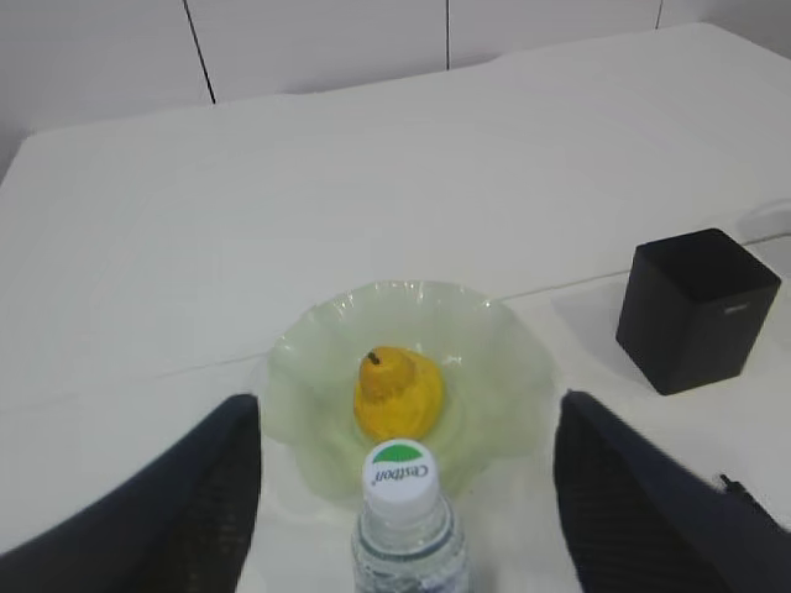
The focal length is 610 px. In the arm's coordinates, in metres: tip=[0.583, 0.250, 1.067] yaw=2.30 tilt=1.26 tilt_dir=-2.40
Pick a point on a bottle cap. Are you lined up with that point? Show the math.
Bottle cap: pixel (402, 472)
Where the gripper would land if lowered straight down: below the picture
Gap right in the picture ≈ -0.005 m
Gap up in the picture ≈ 0.072 m
Picture right, in the arm's axes = (cos(yaw), sin(yaw)) = (cos(2.30), sin(2.30)) = (-0.666, 0.746)
Picture up, in the arm's axes = (-sin(yaw), cos(yaw)) = (-0.746, -0.666)
Move = gap right × picture right + gap up × picture up = -0.005 × (-0.666, 0.746) + 0.072 × (-0.746, -0.666) = (-0.050, -0.052) m
New position = tip + move = (0.583, 0.250) + (-0.050, -0.052) = (0.533, 0.198) m
Distance to move = √((-0.050)² + (-0.052)²) = 0.072 m
Lined up (within 0.02 m)? 0.072 ≥ 0.02, so no
